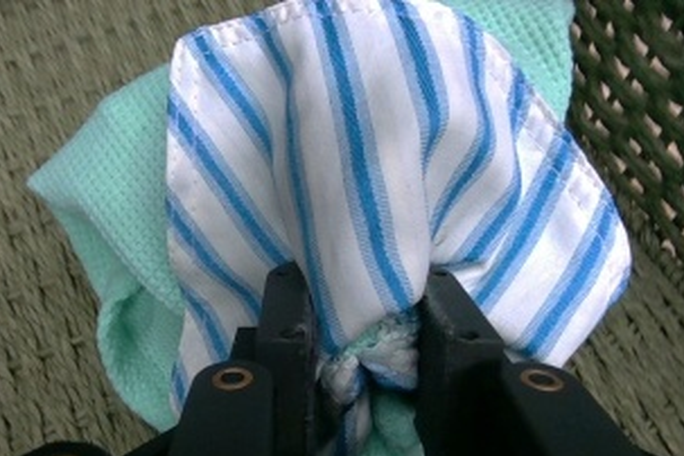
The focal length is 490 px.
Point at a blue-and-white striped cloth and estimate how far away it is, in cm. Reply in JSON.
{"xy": [375, 159], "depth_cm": 8.4}
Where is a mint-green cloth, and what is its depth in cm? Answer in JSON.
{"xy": [100, 183], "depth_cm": 11.1}
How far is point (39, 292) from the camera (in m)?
0.171
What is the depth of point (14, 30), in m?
0.207
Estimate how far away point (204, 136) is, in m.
0.099
